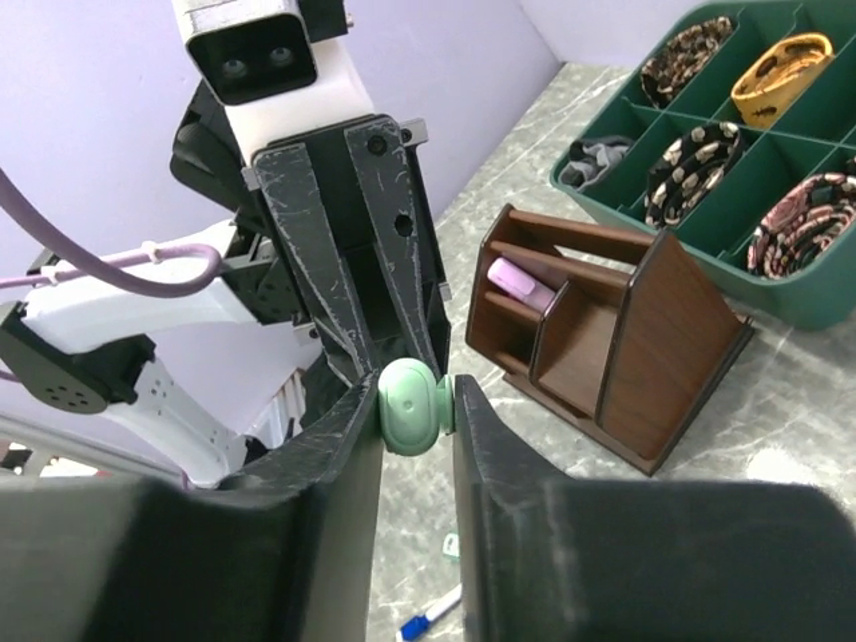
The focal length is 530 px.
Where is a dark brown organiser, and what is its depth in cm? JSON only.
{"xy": [629, 353], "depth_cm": 35.5}
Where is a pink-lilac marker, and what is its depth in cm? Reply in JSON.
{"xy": [522, 286], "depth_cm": 47.3}
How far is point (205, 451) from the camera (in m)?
0.592
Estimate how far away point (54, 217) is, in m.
0.741
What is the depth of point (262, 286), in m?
0.341
